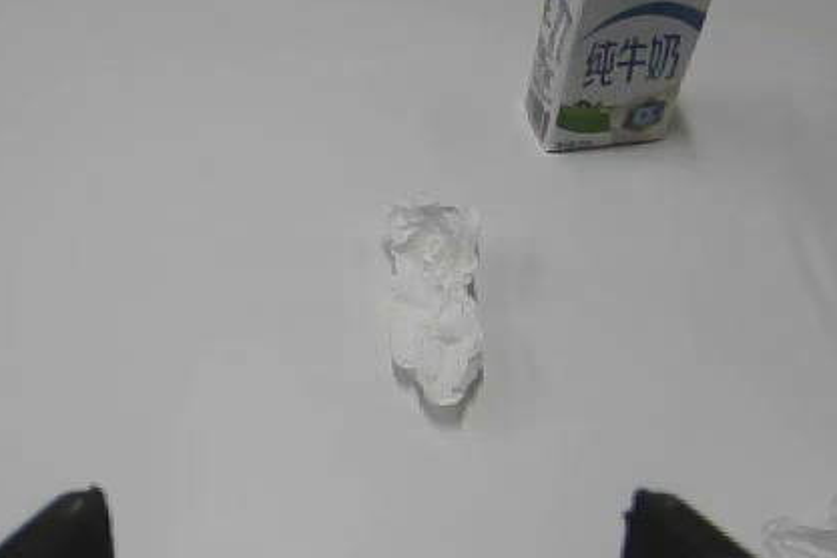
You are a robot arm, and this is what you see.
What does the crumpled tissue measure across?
3.7 cm
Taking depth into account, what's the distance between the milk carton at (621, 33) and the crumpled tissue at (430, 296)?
15.2 cm
